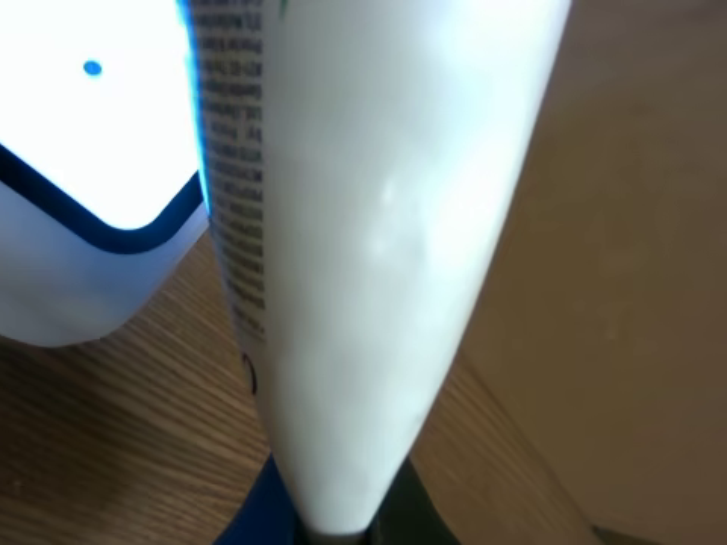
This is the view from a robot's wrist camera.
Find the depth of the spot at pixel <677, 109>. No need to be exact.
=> approx. 0.20 m
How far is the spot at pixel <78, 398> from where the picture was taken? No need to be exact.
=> approx. 0.17 m
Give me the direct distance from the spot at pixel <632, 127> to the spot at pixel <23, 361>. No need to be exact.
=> approx. 0.25 m
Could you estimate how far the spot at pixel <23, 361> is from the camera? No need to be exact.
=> approx. 0.16 m
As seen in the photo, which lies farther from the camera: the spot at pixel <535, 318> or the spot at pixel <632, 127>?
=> the spot at pixel <535, 318>
